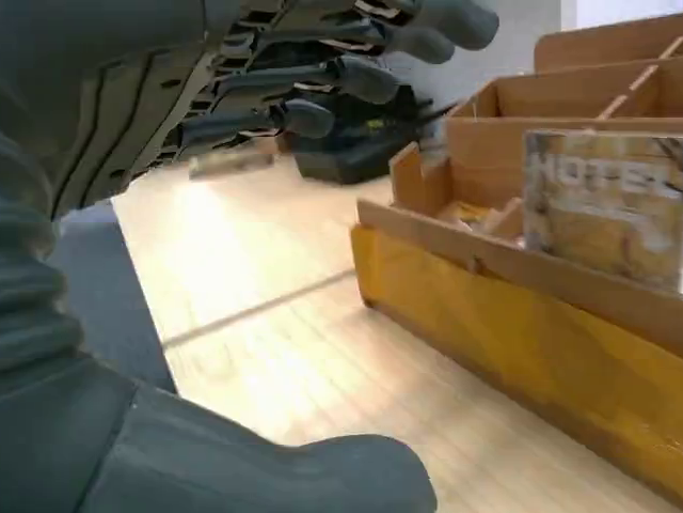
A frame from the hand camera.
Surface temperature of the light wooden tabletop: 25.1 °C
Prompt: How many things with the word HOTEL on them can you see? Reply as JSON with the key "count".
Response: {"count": 1}

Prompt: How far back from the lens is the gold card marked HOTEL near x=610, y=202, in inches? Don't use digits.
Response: Five inches.

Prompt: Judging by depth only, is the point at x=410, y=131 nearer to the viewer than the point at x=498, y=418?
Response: No.

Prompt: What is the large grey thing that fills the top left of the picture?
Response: A robotic hand

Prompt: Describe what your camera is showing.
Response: A grey robotic hand reaches over a light wooden surface beside a wooden organizer that holds a panel printed HOTEL, with dark objects in the background.

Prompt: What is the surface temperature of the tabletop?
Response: 25.1 °C

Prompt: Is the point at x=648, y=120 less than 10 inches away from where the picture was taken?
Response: Yes.

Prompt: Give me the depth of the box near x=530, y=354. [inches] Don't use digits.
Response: Seven inches.

